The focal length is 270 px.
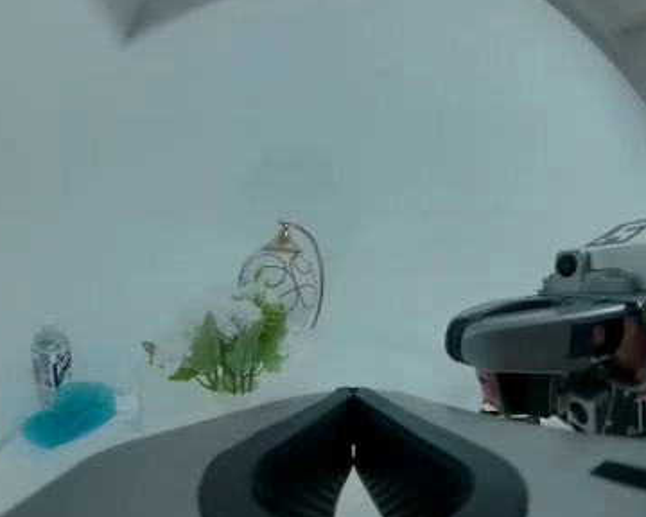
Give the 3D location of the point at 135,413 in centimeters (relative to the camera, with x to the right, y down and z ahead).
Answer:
(-37.7, 30.7, 44.6)

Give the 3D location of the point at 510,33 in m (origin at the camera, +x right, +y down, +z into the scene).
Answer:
(0.682, -0.849, 0.690)

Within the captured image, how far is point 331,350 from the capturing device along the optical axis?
1.938ft

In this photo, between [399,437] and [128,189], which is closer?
[399,437]

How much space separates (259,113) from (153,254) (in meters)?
0.37

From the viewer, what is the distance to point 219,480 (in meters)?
0.05

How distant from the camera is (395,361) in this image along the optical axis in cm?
62.5

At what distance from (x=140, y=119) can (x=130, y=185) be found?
0.15 metres

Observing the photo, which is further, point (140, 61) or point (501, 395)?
point (140, 61)

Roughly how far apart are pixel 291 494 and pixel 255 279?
32.9cm

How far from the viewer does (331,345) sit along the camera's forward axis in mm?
590

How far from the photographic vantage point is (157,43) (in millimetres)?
497

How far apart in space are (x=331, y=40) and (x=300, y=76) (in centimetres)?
14.3

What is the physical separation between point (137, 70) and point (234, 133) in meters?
0.30

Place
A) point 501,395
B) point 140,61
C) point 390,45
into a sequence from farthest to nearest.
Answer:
point 390,45
point 140,61
point 501,395

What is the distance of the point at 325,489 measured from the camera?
0.264 feet

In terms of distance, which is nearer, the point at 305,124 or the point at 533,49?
the point at 305,124

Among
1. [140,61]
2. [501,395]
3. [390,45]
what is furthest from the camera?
[390,45]

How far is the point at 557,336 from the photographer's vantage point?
0.347 ft

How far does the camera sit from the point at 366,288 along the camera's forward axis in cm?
60.4

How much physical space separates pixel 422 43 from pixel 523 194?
1.791ft

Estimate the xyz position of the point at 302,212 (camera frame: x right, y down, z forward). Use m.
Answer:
(-0.045, -0.098, 0.572)

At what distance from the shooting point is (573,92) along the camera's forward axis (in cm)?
76.4
